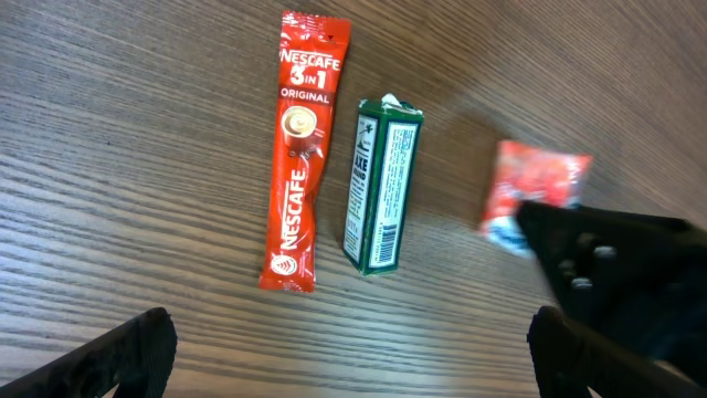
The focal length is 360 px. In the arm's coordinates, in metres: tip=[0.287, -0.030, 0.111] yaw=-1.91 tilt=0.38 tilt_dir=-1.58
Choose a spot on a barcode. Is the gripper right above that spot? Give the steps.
Barcode: pixel (389, 231)
Where the gripper would land: (279, 194)
Error right in the image ≈ 0.058 m
Error up in the image ≈ -0.022 m
Image right, in the arm's axes = (cos(yaw), sin(yaw)) = (cos(-1.91), sin(-1.91)) = (-0.333, -0.943)
Image up, in the arm's axes = (-sin(yaw), cos(yaw)) = (0.943, -0.333)
Move = error right × image right + error up × image up = 0.058 × (-0.333, -0.943) + (-0.022) × (0.943, -0.333) = (-0.040, -0.047) m
New position = tip + move = (0.287, -0.030) + (-0.040, -0.047) = (0.247, -0.077) m
Distance to move = √((-0.040)² + (-0.047)²) = 0.062 m
Lined up (within 0.02 m)? 0.062 ≥ 0.02, so no
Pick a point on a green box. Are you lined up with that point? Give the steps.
Green box: pixel (389, 123)
Where the gripper would land: (279, 194)
Error right in the image ≈ 0.054 m
Error up in the image ≈ 0.040 m
Image right, in the arm's axes = (cos(yaw), sin(yaw)) = (cos(-1.91), sin(-1.91)) = (-0.333, -0.943)
Image up, in the arm's axes = (-sin(yaw), cos(yaw)) = (0.943, -0.333)
Move = error right × image right + error up × image up = 0.054 × (-0.333, -0.943) + 0.040 × (0.943, -0.333) = (0.020, -0.064) m
New position = tip + move = (0.287, -0.030) + (0.020, -0.064) = (0.307, -0.094) m
Distance to move = √(0.020² + (-0.064)²) = 0.067 m
Lined up (within 0.02 m)? 0.067 ≥ 0.02, so no
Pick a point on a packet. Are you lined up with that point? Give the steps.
Packet: pixel (315, 34)
Where the gripper would land: (279, 194)
Error right in the image ≈ 0.023 m
Error up in the image ≈ 0.082 m
Image right, in the arm's axes = (cos(yaw), sin(yaw)) = (cos(-1.91), sin(-1.91)) = (-0.333, -0.943)
Image up, in the arm's axes = (-sin(yaw), cos(yaw)) = (0.943, -0.333)
Move = error right × image right + error up × image up = 0.023 × (-0.333, -0.943) + 0.082 × (0.943, -0.333) = (0.070, -0.049) m
New position = tip + move = (0.287, -0.030) + (0.070, -0.049) = (0.357, -0.079) m
Distance to move = √(0.070² + (-0.049)²) = 0.085 m
Lined up (within 0.02 m)? 0.085 ≥ 0.02, so no
